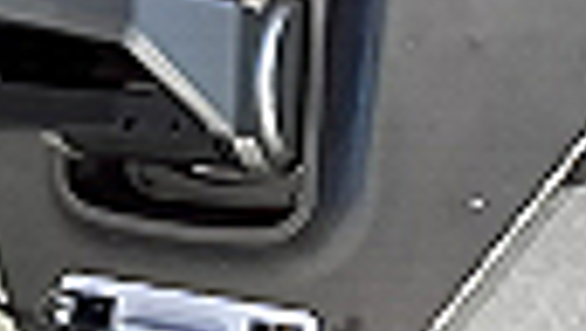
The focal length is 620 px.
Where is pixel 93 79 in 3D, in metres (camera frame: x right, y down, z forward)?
(-0.106, -0.046, 0.349)

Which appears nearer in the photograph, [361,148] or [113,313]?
[361,148]

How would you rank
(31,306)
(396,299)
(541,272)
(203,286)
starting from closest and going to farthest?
(396,299), (203,286), (31,306), (541,272)

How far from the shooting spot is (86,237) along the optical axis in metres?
0.514

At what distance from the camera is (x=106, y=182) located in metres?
0.518

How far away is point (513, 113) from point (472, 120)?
0.026 m

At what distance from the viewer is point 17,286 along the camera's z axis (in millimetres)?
543

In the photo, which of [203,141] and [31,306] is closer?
[203,141]

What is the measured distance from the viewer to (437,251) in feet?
1.280

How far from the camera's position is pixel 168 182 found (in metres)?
0.522

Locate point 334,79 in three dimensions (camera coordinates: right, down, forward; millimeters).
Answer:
(28, -57, 410)

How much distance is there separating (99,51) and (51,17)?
0.045 m

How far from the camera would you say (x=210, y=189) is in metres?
0.507

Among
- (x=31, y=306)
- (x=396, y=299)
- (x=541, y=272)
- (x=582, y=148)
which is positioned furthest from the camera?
(x=541, y=272)

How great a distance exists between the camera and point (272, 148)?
1.257 feet

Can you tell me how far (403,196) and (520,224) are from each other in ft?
0.249

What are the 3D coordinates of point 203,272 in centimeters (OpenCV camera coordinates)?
(-6.4, 7.8, 46.2)

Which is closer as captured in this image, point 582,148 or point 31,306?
point 582,148

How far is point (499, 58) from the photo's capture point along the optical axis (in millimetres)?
387

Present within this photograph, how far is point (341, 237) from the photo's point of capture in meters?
0.415

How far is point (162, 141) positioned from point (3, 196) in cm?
23.3

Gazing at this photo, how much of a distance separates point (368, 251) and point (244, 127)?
118 mm

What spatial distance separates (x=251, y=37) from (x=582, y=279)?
49.1 cm
